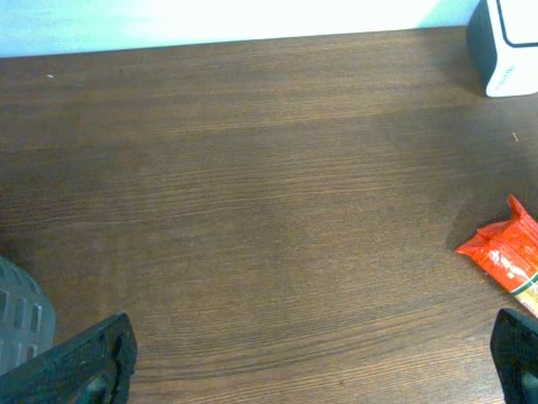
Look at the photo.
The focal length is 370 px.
- gap fingertips the grey basket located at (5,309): 28 cm
